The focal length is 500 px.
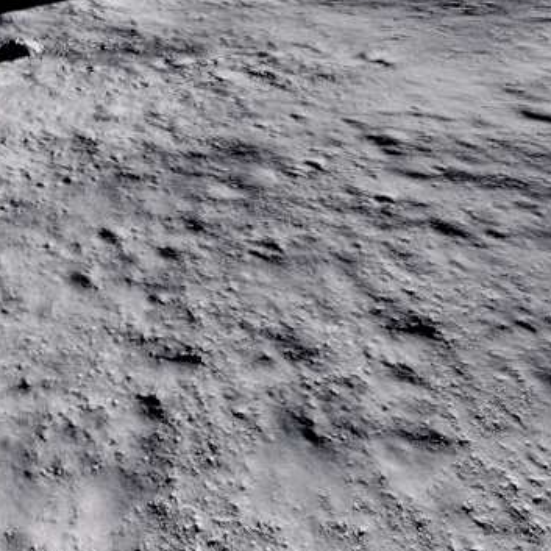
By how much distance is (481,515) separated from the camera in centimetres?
667

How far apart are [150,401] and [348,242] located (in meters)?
5.42

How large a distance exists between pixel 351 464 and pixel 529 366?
11.0ft

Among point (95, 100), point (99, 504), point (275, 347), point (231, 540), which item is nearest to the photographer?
point (231, 540)

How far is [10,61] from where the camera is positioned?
2319 centimetres

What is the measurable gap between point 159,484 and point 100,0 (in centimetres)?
3534

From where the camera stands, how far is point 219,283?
10406 mm

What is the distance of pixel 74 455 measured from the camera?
7.60 meters

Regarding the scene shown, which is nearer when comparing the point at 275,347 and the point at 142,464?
the point at 142,464

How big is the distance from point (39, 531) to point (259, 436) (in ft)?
10.3

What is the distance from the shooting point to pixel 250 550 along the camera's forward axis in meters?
6.52

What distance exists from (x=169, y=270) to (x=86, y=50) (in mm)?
19808

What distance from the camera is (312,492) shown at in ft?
23.0

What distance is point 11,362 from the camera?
29.5 feet

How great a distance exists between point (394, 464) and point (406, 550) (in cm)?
107

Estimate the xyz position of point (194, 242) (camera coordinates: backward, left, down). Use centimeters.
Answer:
(-1158, 191, -81)

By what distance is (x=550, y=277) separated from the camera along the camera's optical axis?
9755mm

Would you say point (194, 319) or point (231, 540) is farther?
point (194, 319)

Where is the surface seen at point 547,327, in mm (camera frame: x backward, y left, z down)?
(-8854, -4615, 826)

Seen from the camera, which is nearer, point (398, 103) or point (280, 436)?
point (280, 436)

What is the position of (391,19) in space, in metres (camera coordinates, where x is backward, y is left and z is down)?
(-24.92, -5.97, -13.34)

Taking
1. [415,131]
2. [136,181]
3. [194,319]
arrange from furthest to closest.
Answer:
[415,131], [136,181], [194,319]

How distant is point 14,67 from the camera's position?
885 inches
